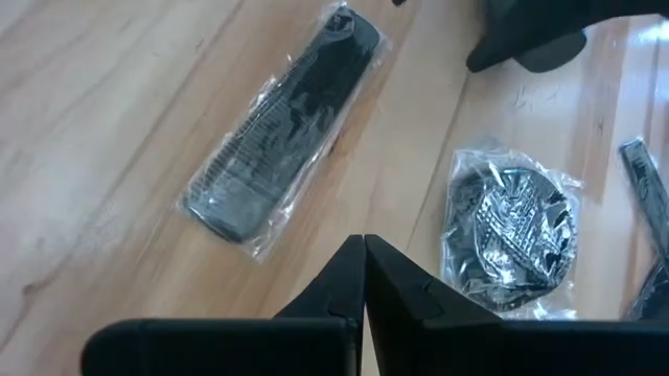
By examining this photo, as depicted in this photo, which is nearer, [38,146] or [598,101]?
[38,146]

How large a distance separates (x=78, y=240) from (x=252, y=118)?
0.08m

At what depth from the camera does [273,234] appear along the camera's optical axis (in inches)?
5.45

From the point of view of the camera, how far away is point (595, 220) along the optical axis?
0.22 metres

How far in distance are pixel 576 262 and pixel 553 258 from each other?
0.03 m

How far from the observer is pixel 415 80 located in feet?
0.60

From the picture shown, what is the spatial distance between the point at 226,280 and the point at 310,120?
0.08 metres

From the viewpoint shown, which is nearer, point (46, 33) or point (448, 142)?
point (46, 33)

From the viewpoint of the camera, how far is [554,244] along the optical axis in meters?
0.19

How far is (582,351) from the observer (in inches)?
1.39

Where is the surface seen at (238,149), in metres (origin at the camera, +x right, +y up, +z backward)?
(-0.040, 0.017, -0.139)

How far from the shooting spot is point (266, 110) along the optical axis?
0.15m

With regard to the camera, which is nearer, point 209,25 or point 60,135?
point 60,135

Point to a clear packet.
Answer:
[282,124]

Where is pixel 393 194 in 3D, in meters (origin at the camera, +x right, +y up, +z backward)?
(0.027, -0.002, -0.164)

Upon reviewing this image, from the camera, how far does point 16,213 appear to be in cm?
10.7

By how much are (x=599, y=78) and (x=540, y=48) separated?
0.12 m

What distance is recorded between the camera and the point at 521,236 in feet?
0.59
